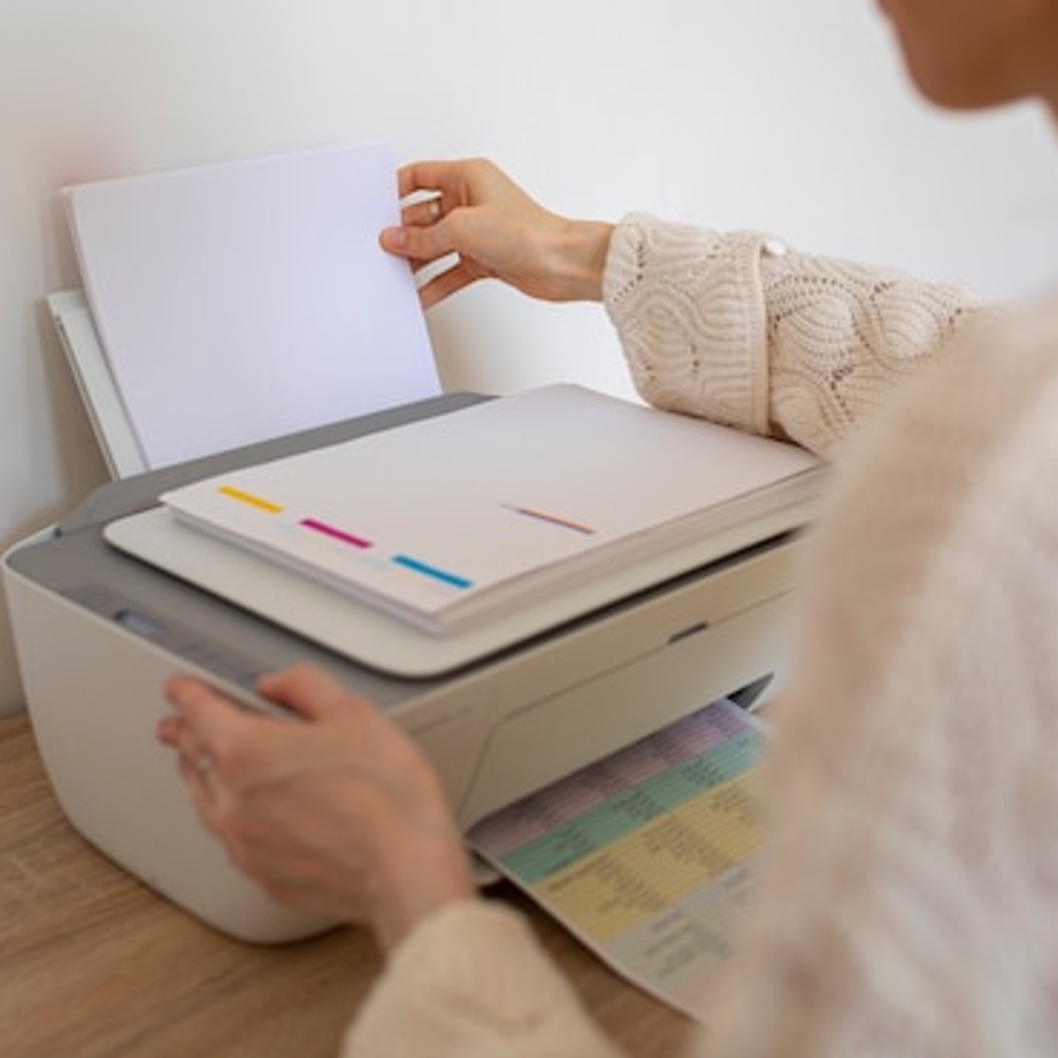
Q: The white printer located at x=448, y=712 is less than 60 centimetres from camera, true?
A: no
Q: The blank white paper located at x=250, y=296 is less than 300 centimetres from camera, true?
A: yes
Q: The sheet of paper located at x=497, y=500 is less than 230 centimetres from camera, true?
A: yes
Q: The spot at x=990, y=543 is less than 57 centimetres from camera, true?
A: no
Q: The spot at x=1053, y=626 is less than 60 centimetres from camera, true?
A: no
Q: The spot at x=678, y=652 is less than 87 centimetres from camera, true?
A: no
